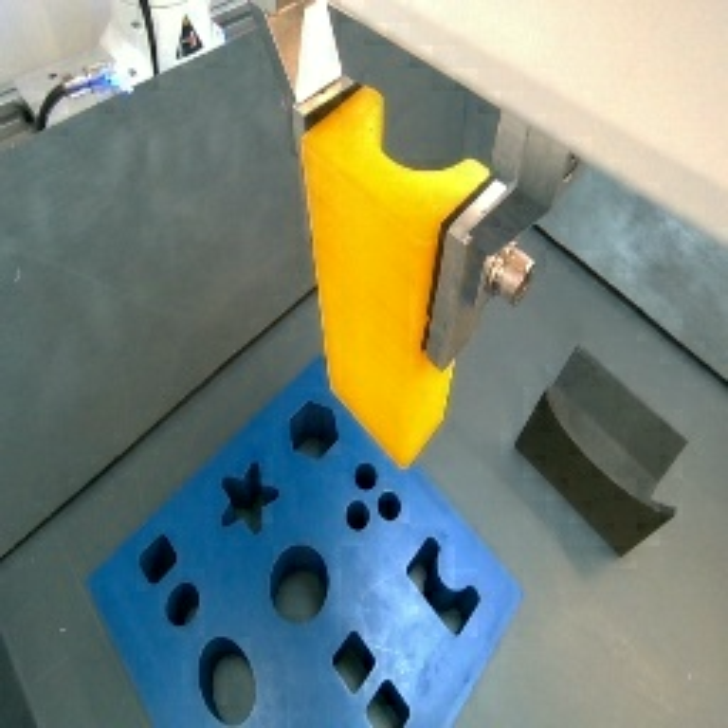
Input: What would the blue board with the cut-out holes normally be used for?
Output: Fitting matching shapes into its holes
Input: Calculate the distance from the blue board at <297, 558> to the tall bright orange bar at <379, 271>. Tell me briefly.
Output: 10.5 in or so.
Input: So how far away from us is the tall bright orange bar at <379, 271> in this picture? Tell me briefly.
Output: Maybe 5.0 in.
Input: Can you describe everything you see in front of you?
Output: I'm holding a yellow-orange block with a curved notch in its top between two metal fingers. Below it is a blue board with holes of various shapes, and a dark block with a curved side lies to the right. Grey panels surround the area, and some white equipment with a cable is visible at the top left.
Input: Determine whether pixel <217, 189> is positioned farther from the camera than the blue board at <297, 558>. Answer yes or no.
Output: Yes
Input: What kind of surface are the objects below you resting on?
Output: A plain, flat grey surface
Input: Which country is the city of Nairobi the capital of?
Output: Nairobi is the capital of Kenya.
